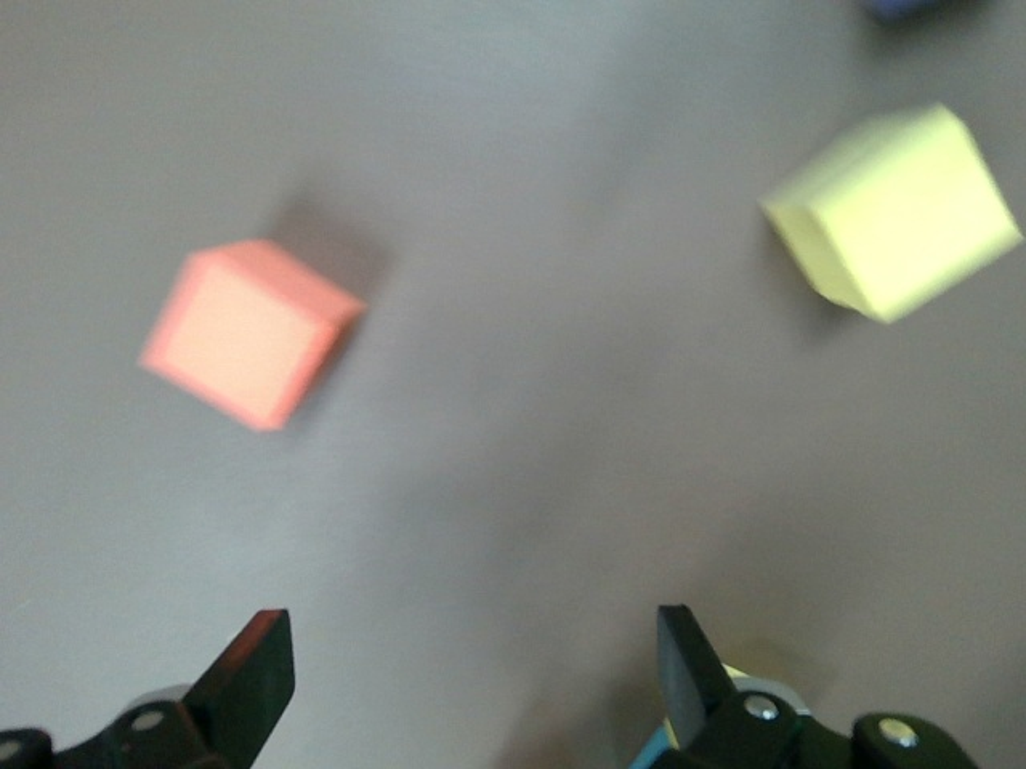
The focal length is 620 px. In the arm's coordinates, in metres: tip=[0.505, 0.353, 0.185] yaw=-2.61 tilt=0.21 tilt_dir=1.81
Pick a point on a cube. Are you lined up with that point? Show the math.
Cube: at (895, 215)
Where the gripper would land: (514, 389)
Offset right in the image: about 0.162 m
Offset up in the image: about 0.095 m
Image right, in the arm's axes = (cos(yaw), sin(yaw)) = (cos(-2.61), sin(-2.61)) = (-0.862, -0.507)
Image up, in the arm's axes = (-sin(yaw), cos(yaw)) = (0.507, -0.862)
Move = offset right * image right + offset up * image up = 0.162 * (-0.862, -0.507) + 0.095 * (0.507, -0.862) = (-0.091, -0.164) m
Goal = tip + move = (0.505, 0.353) + (-0.091, -0.164) = (0.414, 0.189) m
Length of the move = sqrt((-0.091)^2 + (-0.164)^2) = 0.188 m
Lined up (within 0.02 m)? 0.188 >= 0.02, so no
